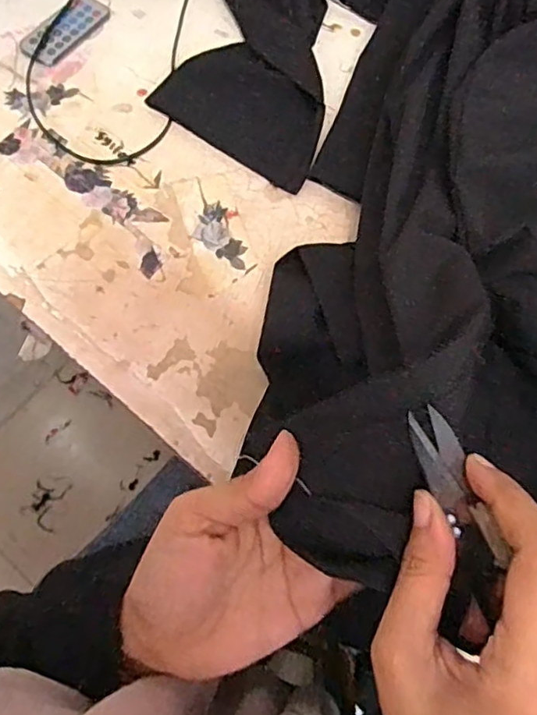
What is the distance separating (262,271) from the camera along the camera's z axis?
0.45m

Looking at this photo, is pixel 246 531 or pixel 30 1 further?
pixel 30 1

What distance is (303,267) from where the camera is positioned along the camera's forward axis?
1.304 feet

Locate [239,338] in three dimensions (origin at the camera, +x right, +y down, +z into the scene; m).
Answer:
(-0.022, -0.016, 0.438)

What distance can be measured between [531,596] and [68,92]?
502mm

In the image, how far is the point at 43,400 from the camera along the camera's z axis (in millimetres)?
1165

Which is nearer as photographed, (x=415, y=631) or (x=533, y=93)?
(x=415, y=631)

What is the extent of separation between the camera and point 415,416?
9.49 inches

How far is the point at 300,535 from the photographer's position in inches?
10.07

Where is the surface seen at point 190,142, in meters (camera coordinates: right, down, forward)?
(-0.066, -0.184, 0.487)

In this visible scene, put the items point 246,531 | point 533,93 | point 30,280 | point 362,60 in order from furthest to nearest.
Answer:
point 362,60, point 30,280, point 533,93, point 246,531

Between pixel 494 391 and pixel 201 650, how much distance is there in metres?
0.23

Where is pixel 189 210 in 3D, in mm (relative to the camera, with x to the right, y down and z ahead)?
(-64, -120, 468)

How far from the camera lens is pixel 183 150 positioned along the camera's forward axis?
1.586 feet

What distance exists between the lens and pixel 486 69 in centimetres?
39.3

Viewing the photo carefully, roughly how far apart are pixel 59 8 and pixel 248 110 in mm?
209

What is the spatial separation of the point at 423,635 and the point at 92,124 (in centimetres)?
44.9

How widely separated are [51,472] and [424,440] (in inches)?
40.91

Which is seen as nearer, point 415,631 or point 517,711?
point 517,711

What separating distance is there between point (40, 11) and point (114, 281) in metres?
0.28

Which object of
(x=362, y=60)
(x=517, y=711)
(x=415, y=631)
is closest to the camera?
(x=517, y=711)

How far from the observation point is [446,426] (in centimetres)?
24.0

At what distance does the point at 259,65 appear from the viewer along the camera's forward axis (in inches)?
19.90
